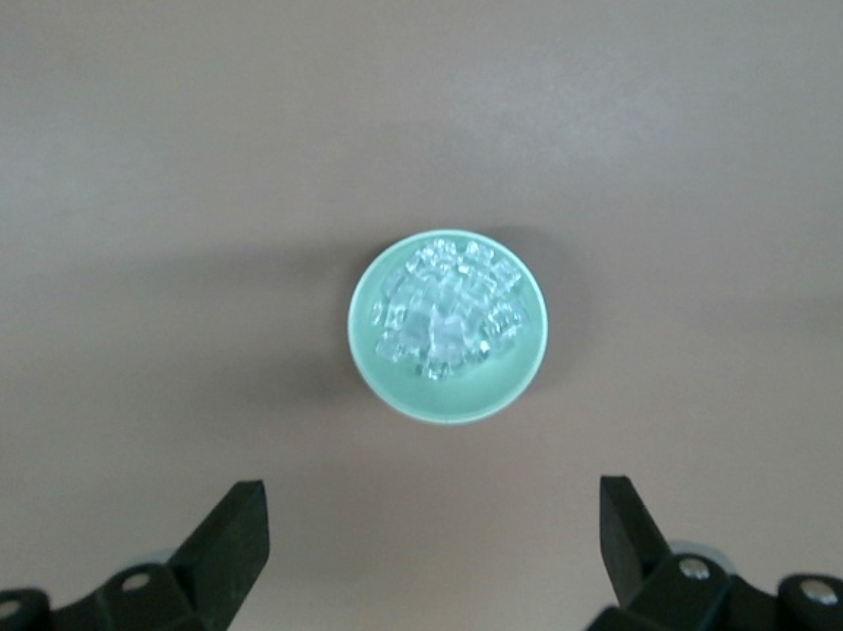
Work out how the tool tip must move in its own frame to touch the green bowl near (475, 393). right 0.016 m; down 0.048 m; forward 0.238 m
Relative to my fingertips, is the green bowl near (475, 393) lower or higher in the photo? higher
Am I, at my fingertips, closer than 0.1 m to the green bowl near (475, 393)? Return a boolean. false
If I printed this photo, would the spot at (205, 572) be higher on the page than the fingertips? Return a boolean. false
